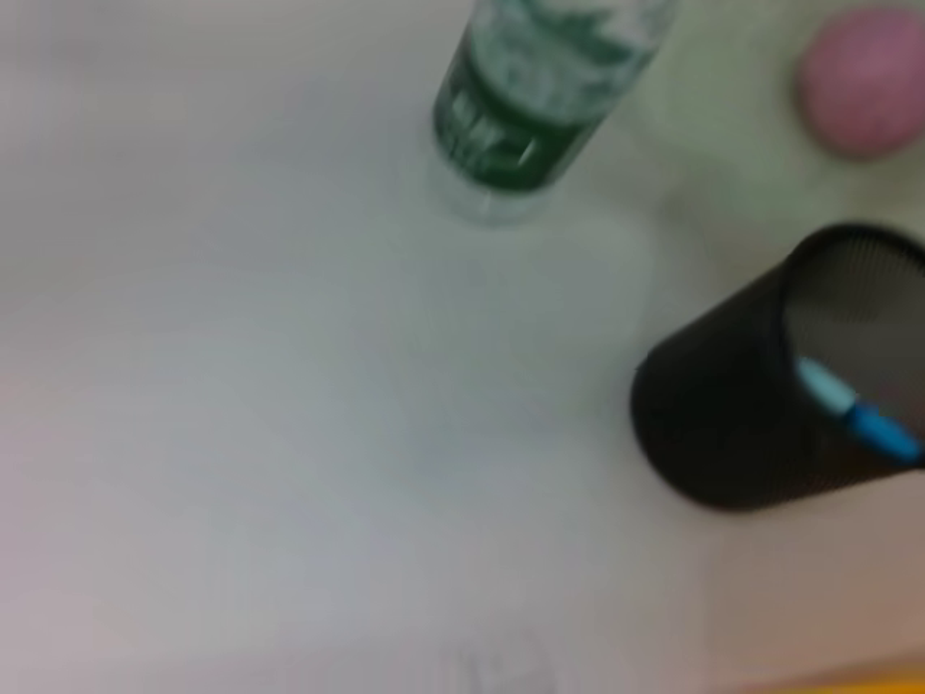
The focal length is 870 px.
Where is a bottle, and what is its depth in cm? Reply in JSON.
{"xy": [528, 94], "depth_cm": 28.7}
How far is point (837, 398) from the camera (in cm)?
26.3
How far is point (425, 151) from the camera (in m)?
0.372
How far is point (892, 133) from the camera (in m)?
0.402
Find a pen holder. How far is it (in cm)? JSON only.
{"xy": [766, 392], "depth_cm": 26.7}
